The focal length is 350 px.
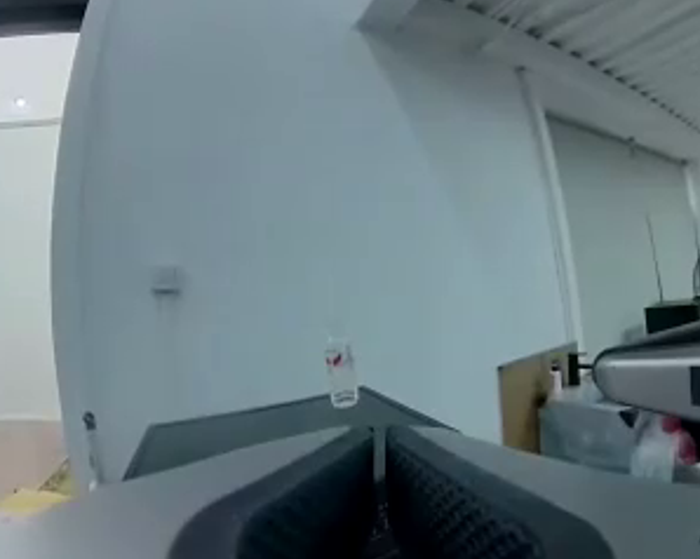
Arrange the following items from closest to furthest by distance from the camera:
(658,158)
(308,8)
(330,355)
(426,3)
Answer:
1. (330,355)
2. (308,8)
3. (426,3)
4. (658,158)

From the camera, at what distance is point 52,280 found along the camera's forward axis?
0.99 m

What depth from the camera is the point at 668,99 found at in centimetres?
250.7

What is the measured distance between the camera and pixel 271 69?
4.368ft

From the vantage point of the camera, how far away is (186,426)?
855mm

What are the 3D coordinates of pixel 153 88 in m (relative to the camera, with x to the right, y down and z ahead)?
(-0.758, -0.711, 1.157)

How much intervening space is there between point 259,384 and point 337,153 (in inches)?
37.18

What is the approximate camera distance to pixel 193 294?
1.18m

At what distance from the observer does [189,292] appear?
117.2 cm

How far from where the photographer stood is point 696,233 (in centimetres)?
333.7

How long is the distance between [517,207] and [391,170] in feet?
2.64

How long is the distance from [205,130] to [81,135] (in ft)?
1.51

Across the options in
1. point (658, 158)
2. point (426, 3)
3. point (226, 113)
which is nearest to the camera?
point (226, 113)

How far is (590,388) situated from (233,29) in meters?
2.42

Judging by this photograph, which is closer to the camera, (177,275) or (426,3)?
(177,275)

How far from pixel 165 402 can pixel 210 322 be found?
0.31 meters

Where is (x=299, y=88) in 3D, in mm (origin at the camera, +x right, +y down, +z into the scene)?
(-222, -803, 1372)

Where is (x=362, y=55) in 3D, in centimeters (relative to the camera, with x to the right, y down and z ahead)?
(5.1, -106.7, 150.3)

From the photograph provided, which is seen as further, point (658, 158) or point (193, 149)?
point (658, 158)

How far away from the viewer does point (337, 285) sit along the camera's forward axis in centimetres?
137.1

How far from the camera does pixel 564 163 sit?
2261mm

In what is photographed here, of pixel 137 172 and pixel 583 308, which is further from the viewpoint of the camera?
pixel 583 308

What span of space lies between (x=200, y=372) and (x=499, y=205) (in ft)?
5.18
